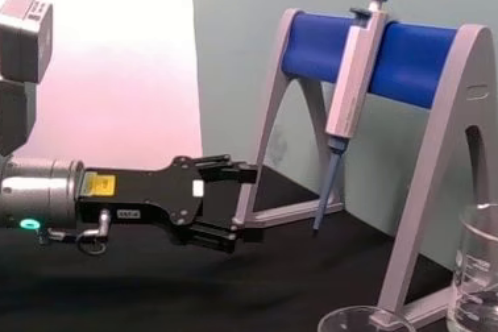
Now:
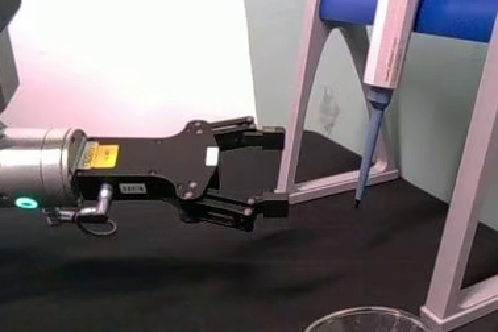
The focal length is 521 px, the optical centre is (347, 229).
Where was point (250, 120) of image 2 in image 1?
[227, 158]
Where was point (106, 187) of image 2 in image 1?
[105, 212]
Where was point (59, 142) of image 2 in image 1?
[66, 172]
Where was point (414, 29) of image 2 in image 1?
[368, 91]
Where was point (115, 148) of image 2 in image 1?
[112, 178]
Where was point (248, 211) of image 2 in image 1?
[232, 236]
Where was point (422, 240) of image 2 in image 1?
[366, 265]
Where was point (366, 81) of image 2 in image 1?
[329, 130]
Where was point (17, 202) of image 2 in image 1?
[22, 223]
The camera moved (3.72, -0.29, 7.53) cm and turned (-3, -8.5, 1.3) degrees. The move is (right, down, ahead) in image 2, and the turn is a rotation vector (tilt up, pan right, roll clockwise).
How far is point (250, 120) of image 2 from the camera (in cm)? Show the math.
In image 1: (227, 158)
Lens distortion: small
Corrected for the turn = (227, 158) rotated by (3, 8.5, -1.3) degrees = (304, 134)
Shift in x = 304 − 250 = 54 px
Pixels from centre = 304 − 347 = -43 px
Depth = (focal length × move right − pixels from centre × move ahead) / shift = (521 × 3.72 − (-43) × 7.53) / 54 = (1938.12 − (-323.79)) / 54 = 2261.91 / 54 = 41.9 cm
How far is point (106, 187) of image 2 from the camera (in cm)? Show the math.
In image 1: (105, 212)
Lens distortion: small
Corrected for the turn = (105, 212) rotated by (3, 8.5, -1.3) degrees = (192, 191)
Shift in x = 192 − 106 = 86 px
Pixels from centre = 192 − 347 = -155 px
Depth = (focal length × move right − pixels from centre × move ahead) / shift = (521 × 3.72 − (-155) × 7.53) / 86 = (1938.12 − (-1167.15)) / 86 = 3105.27 / 86 = 36.1 cm
